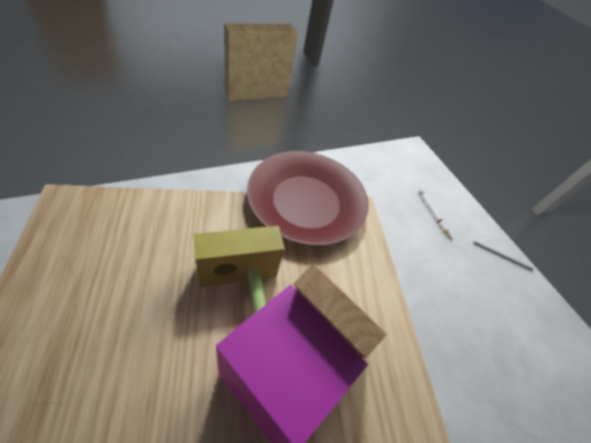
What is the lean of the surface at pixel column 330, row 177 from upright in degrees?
about 63°
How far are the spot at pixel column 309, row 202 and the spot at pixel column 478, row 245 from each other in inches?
about 9 inches
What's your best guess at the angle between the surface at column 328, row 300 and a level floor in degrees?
about 21°
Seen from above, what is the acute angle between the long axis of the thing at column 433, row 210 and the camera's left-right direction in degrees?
about 74°
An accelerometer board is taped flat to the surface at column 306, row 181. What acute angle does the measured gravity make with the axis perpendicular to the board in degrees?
about 2°
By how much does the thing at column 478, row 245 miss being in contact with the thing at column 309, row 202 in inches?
about 6 inches
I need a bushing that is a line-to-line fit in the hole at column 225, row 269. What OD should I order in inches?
about 1 inch
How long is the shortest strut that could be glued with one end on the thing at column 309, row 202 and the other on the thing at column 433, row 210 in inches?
about 4 inches
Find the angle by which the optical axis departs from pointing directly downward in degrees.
about 38°
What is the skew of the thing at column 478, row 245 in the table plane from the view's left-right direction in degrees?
about 27°
